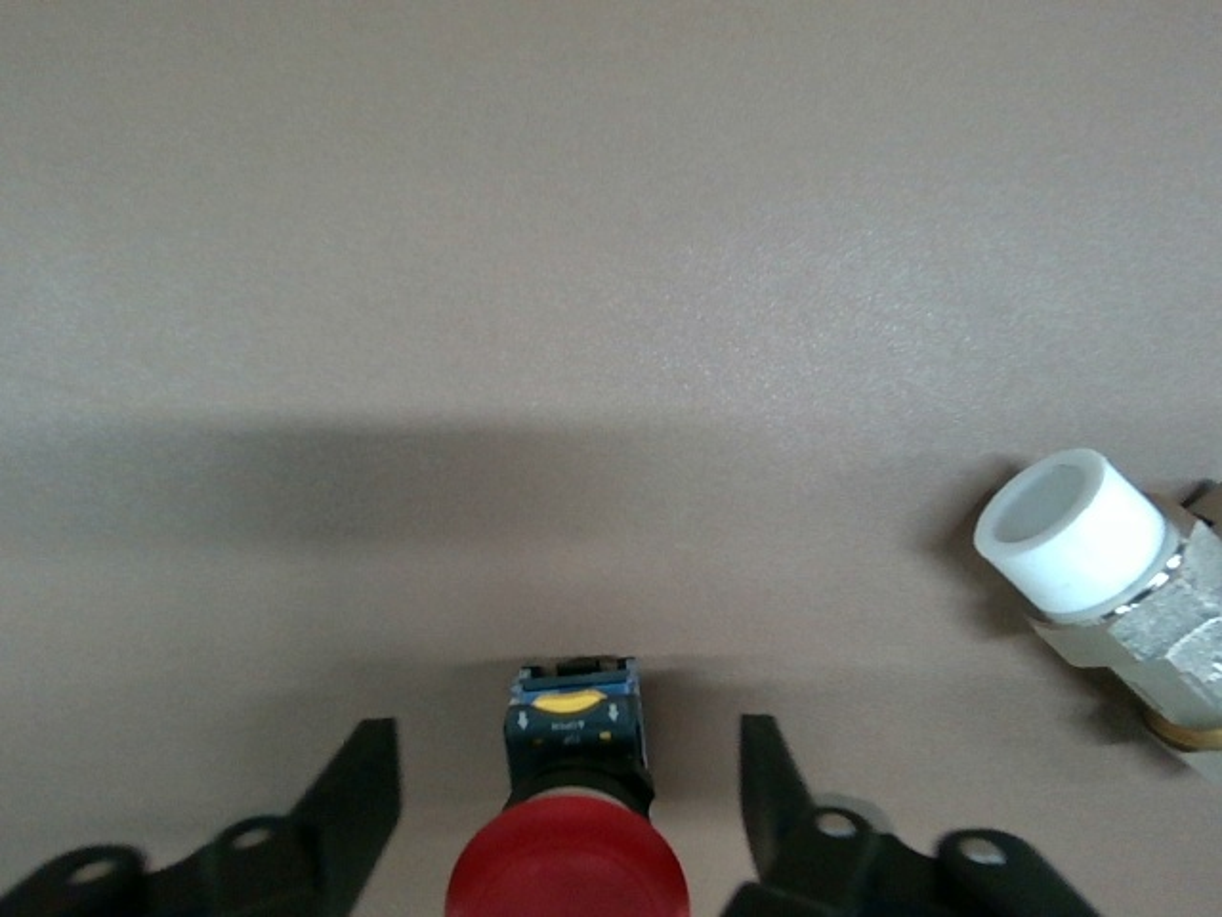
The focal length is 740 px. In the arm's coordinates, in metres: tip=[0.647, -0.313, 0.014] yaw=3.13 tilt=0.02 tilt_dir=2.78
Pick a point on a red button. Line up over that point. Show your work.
Red button: pixel (568, 864)
Where the gripper would land: (570, 746)
Offset right in the picture ≈ 0.002 m
Offset up in the picture ≈ 0.008 m (as if seen from straight overhead; perspective puts the point's pixel below the landing spot)
Picture right, in the arm's axes = (cos(yaw), sin(yaw)) = (cos(3.13), sin(3.13)) = (-1.000, 0.012)
Picture up, in the arm's axes = (-sin(yaw), cos(yaw)) = (-0.012, -1.000)
Move = offset right × picture right + offset up × picture up = 0.002 × (-1.000, 0.012) + 0.008 × (-0.012, -1.000) = (-0.002, -0.008) m
New position = tip + move = (0.647, -0.313) + (-0.002, -0.008) = (0.645, -0.321) m
Distance to move = √((-0.002)² + (-0.008)²) = 0.008 m
Already lined up (within 0.02 m)? 0.008 < 0.02, so yes
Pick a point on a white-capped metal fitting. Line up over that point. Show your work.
White-capped metal fitting: pixel (1089, 545)
Where the gripper would land: (570, 746)
Offset right in the picture ≈ 0.107 m
Offset up in the picture ≈ 0.045 m
Picture right, in the arm's axes = (cos(yaw), sin(yaw)) = (cos(3.13), sin(3.13)) = (-1.000, 0.012)
Picture up, in the arm's axes = (-sin(yaw), cos(yaw)) = (-0.012, -1.000)
Move = offset right × picture right + offset up × picture up = 0.107 × (-1.000, 0.012) + 0.045 × (-0.012, -1.000) = (-0.108, -0.044) m
New position = tip + move = (0.647, -0.313) + (-0.108, -0.044) = (0.539, -0.357) m
Distance to move = √((-0.108)² + (-0.044)²) = 0.117 m
Already lined up (within 0.02 m)? 0.117 ≥ 0.02, so no
